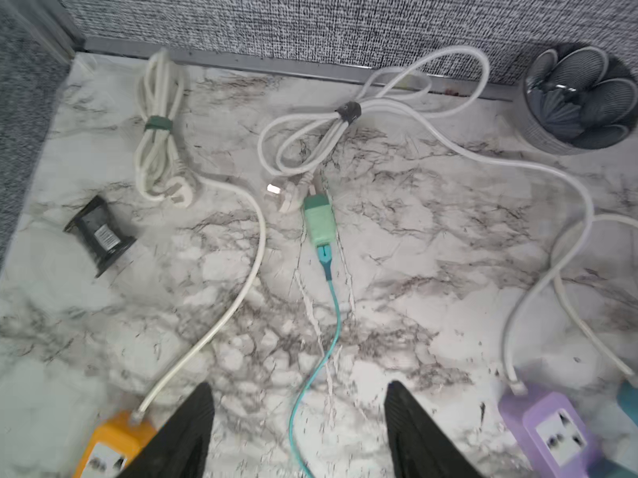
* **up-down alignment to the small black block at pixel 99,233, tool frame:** Down by 3 centimetres.
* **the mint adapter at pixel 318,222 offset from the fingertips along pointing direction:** 20 centimetres.
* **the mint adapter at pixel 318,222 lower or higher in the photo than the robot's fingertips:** Higher.
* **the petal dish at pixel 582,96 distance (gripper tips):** 42 centimetres.
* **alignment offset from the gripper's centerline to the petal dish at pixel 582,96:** Right by 31 centimetres; up by 9 centimetres.
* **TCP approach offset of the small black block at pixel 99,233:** 20 centimetres.
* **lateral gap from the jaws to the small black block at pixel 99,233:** Left by 21 centimetres.
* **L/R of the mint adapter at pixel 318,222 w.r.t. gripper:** Right.
